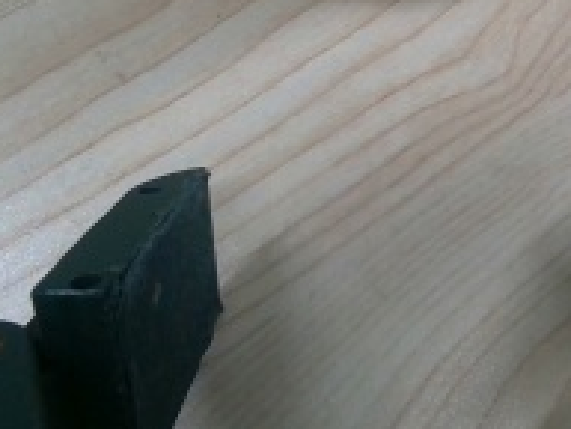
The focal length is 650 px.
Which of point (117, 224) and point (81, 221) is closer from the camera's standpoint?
point (117, 224)

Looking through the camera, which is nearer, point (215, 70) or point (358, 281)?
point (358, 281)

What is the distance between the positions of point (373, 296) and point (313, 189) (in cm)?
2.3

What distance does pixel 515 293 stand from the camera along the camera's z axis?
103 mm

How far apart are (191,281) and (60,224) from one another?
4.1cm

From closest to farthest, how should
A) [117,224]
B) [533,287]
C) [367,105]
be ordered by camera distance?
[117,224], [533,287], [367,105]

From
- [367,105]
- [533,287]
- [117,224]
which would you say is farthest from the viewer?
[367,105]

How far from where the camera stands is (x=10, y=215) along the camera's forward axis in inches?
4.72

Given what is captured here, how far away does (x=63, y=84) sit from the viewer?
0.435 feet

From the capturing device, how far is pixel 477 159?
0.12 m

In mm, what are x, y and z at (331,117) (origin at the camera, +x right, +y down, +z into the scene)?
(9, -18, 123)

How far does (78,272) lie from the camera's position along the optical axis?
7.1 centimetres

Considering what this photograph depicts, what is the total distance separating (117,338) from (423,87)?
8.0cm

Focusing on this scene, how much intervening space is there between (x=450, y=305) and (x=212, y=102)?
0.06 m

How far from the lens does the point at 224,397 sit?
0.10 metres

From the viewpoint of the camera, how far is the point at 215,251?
106 mm

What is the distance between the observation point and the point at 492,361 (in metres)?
0.10

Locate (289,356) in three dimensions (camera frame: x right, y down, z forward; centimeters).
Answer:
(0.1, 2.2, 10.3)

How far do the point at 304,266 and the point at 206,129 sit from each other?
34 millimetres

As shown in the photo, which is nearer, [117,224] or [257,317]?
[117,224]

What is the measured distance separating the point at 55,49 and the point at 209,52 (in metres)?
0.03

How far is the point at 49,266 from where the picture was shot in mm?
115

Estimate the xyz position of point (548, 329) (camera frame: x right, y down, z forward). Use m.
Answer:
(0.043, 0.019, 0.100)
